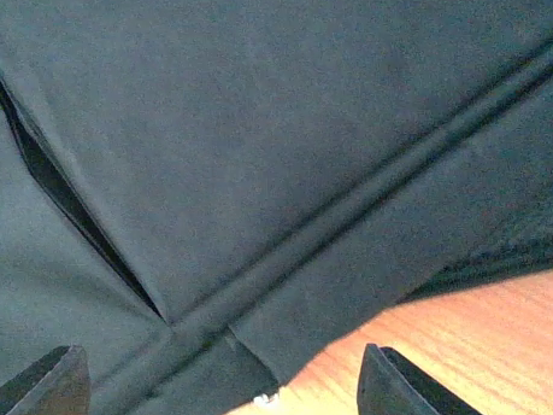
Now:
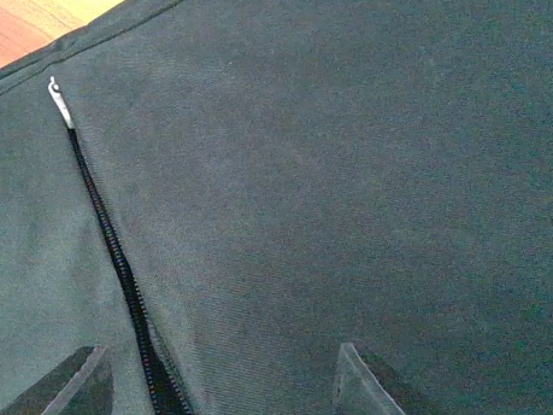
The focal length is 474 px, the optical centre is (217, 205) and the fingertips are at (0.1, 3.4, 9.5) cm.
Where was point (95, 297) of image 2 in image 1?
out of view
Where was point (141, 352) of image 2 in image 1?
[12, 128]
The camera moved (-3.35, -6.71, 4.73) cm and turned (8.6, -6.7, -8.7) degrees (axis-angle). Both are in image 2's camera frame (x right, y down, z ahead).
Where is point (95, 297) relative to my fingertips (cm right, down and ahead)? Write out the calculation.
Same point in image 1: out of view, so can't triangulate
Estimated depth ≈ 18.9 cm
Right of the camera = (x − centre x) × depth / focal length = (95 − 217) × 18.9 / 474 = -4.9 cm
Down from the camera = (y − centre y) × depth / focal length = (297 − 205) × 18.9 / 474 = 3.7 cm
From the fingertips = (right, down, depth) − fingertips = (-4.9, 3.7, 18.9) − (0.1, 3.4, 9.5) = (-5.0, 0.3, 9.4) cm
Is that point where the fingertips would close? no
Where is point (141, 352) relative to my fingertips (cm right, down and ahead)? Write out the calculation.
Same point in image 1: (12, 128)
Lens distortion: small
With the camera's turn undone = (12, 128) rotated by (-8.6, 6.7, 8.7) degrees = (85, 177)
Shift in y = 177 − 352 = -175 px
Pixels from centre = 177 − 205 = -28 px
Depth = (focal length × move down − pixels from centre × move ahead) / shift = (474 × (-6.71) − (-28) × 4.73) / (-175) = (-3180.54 − (-132.44)) / (-175) = -3048.1 / (-175) = 17.4 cm
Right of the camera = (x − centre x) × depth / focal length = (141 − 217) × 17.4 / 474 = -2.8 cm
Down from the camera = (y − centre y) × depth / focal length = (352 − 205) × 17.4 / 474 = 5.4 cm
From the fingertips = (right, down, depth) − fingertips = (-2.8, 5.4, 17.4) − (0.1, 3.4, 9.5) = (-2.9, 2.0, 7.9) cm
Is that point where the fingertips would close? no
